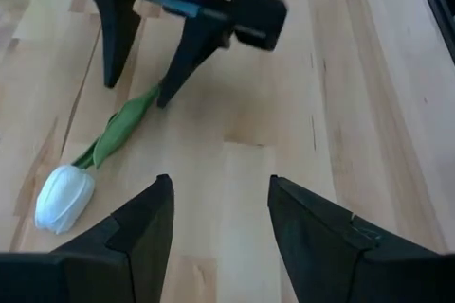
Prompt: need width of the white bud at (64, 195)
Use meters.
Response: 0.031m

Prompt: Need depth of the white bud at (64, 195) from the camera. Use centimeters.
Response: 20.8cm

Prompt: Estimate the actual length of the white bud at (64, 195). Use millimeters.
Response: 44mm

